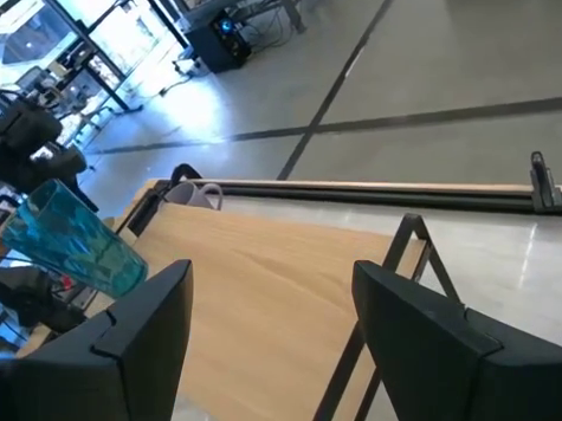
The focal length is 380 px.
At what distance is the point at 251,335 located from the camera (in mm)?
339

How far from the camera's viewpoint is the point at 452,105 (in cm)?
197.8

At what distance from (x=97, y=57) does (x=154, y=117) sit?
41.23 inches

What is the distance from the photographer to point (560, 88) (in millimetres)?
1714

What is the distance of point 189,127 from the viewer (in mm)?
3580

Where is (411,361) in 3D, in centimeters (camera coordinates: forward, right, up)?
(8.1, 2.7, -3.1)

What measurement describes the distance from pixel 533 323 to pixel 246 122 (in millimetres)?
2832

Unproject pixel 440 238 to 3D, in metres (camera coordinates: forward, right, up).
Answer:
(0.484, 0.192, -0.034)

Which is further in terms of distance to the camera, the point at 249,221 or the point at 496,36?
the point at 496,36

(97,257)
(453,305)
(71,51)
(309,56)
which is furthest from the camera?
(71,51)

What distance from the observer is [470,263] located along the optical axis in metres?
0.445

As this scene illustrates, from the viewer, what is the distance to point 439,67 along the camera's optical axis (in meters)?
2.231

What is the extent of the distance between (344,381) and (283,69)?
11.011ft

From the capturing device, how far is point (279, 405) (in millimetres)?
284

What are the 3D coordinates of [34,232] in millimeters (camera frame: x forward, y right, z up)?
(383, -260, -23)

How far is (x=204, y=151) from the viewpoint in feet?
10.194

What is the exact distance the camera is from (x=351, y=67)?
2.741 meters

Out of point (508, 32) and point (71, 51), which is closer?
point (508, 32)

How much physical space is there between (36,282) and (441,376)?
0.786 m

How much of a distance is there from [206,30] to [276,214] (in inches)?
140.00

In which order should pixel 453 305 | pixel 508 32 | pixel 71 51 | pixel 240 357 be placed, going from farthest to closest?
pixel 71 51
pixel 508 32
pixel 240 357
pixel 453 305

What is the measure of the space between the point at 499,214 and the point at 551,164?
50.24 inches

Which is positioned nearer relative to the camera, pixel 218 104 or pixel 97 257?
pixel 97 257
